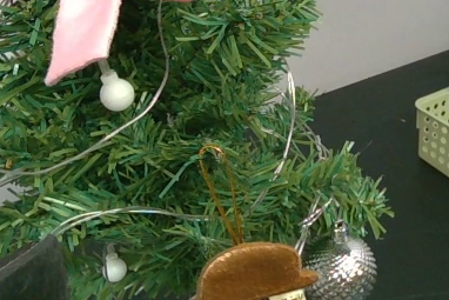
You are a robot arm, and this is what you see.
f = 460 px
Relative to the claw's center line in the wrist camera, how far up or down is the tree @ (x=230, y=39)?
11 millimetres up
Does the tree @ (x=230, y=39) lie left or right of the jaws?
left
How far forward, along the gripper's axis, is the tree @ (x=230, y=39) from the tips of the jaws?
127 millimetres
